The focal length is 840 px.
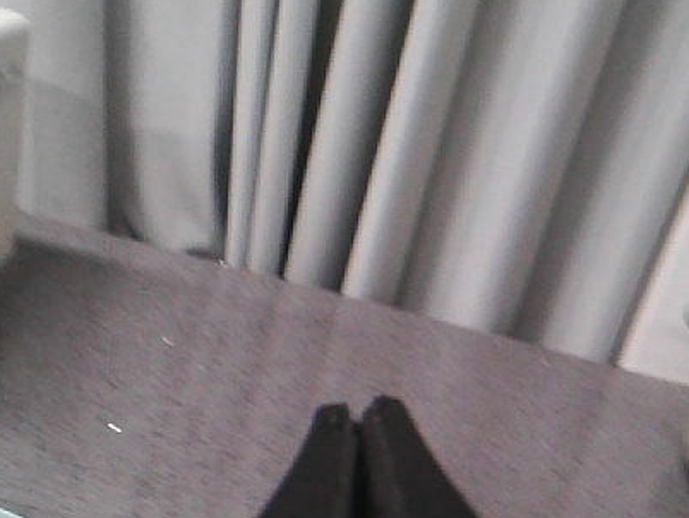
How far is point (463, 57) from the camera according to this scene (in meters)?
0.722

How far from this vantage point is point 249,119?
727 millimetres

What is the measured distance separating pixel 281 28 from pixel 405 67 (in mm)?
109

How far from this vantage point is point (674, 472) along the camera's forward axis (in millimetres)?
647

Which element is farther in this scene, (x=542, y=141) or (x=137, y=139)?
(x=137, y=139)

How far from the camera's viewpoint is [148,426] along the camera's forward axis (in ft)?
1.785

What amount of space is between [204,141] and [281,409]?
28.1cm

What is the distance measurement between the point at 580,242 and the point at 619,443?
0.193 meters

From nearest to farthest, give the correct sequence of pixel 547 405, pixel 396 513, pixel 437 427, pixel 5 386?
1. pixel 396 513
2. pixel 5 386
3. pixel 437 427
4. pixel 547 405

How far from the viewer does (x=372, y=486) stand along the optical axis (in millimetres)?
90

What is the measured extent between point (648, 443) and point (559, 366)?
108 millimetres

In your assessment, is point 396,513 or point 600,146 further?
point 600,146

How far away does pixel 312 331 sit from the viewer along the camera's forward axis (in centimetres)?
69.8

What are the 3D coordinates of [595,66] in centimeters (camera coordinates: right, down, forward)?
(21.4, -16.4, 70.7)

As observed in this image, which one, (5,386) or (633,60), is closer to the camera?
(5,386)

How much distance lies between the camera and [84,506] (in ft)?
1.543

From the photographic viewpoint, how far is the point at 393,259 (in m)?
0.782

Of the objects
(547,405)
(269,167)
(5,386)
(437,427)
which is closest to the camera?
(5,386)

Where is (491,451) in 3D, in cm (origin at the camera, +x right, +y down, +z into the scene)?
(10.7, 14.0, 61.2)

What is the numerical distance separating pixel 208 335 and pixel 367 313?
159 millimetres

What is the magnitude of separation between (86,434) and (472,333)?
0.372m

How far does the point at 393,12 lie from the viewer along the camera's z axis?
71.2 centimetres

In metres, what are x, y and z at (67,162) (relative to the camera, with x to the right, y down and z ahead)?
(-0.243, -0.085, 0.747)
